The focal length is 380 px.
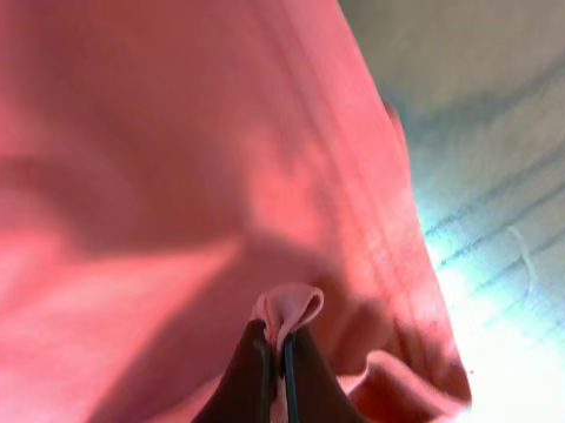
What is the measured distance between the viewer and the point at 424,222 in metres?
0.125

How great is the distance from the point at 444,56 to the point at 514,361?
0.394 ft

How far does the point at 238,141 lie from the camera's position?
110 mm

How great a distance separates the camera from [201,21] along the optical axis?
0.319ft

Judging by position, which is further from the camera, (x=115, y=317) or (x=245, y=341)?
(x=115, y=317)

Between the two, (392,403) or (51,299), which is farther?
(392,403)

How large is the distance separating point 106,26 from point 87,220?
0.178 feet

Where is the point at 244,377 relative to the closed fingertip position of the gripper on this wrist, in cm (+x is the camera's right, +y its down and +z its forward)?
(-0.5, -0.6, -3.0)

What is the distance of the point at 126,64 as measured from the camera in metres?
0.099

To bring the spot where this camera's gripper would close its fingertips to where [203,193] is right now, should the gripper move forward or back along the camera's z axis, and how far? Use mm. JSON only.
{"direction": "forward", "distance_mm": 19}

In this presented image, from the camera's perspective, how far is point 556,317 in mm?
144

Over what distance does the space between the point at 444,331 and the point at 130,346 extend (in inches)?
4.42

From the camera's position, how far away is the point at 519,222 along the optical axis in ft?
0.419

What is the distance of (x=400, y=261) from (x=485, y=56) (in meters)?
0.066

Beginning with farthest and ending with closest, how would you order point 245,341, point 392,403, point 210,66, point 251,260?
point 392,403 > point 251,260 > point 210,66 > point 245,341

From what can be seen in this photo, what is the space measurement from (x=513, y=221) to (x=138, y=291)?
12.5 centimetres

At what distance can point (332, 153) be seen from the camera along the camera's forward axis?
11.4cm

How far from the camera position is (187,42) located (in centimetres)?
9.9

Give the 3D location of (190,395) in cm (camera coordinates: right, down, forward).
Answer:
(-3.5, 6.9, 14.2)

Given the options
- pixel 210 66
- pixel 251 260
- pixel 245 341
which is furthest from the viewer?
pixel 251 260

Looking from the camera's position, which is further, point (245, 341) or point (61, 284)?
point (61, 284)

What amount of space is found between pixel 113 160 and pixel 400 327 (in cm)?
11.0

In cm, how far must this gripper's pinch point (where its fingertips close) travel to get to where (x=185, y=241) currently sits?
4.4

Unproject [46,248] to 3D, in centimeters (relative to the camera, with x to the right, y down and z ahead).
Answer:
(-7.2, 1.1, 11.4)

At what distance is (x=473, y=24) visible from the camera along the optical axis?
0.104m

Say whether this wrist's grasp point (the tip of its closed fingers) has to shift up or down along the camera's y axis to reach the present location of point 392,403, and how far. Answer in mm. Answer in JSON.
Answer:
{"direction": "down", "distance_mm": 38}

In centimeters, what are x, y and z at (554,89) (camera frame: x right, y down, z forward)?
(8.0, -3.6, 11.2)
